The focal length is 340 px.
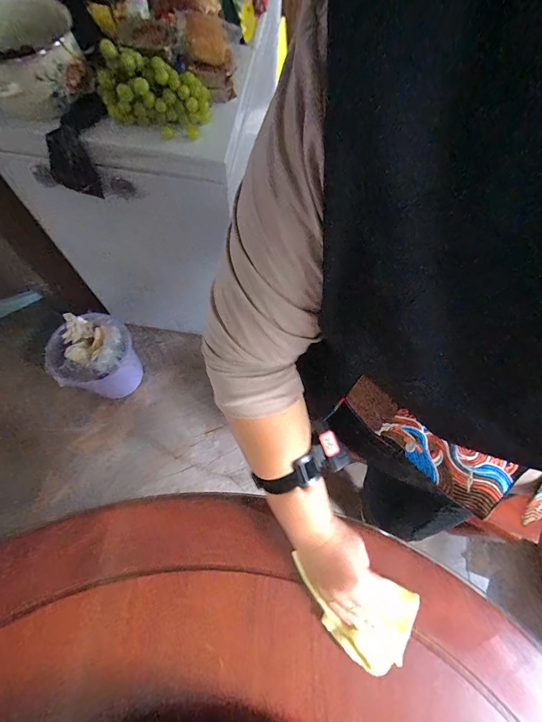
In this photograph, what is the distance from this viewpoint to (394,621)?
16.53 inches

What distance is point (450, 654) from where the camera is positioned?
42.3 centimetres

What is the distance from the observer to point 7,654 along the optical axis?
398mm

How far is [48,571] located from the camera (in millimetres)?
433

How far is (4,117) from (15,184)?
0.614 ft

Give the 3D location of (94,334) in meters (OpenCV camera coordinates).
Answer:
(-0.560, -0.083, 1.095)

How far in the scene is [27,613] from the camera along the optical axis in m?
0.414

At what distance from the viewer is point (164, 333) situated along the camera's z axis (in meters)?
1.392

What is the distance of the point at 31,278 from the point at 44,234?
0.210 meters

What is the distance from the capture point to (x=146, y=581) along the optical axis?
43.7cm

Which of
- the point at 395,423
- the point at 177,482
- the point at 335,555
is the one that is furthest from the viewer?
the point at 177,482

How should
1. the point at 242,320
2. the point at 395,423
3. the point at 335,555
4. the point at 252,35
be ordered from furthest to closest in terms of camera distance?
the point at 252,35
the point at 335,555
the point at 395,423
the point at 242,320

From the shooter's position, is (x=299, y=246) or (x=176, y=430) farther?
(x=176, y=430)

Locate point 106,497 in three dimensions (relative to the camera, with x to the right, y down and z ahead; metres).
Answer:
(-0.567, 0.470, 1.185)

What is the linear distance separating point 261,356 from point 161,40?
678 millimetres

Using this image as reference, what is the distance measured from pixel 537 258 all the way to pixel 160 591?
525mm

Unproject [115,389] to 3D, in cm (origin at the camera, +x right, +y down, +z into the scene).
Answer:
(-54.1, 10.1, 119.7)

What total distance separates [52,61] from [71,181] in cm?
19.2

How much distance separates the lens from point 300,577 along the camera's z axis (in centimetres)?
44.7

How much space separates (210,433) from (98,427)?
1.364ft

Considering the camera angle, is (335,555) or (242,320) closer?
(242,320)

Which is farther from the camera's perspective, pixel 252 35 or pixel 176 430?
pixel 176 430

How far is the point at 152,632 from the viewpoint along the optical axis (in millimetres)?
426
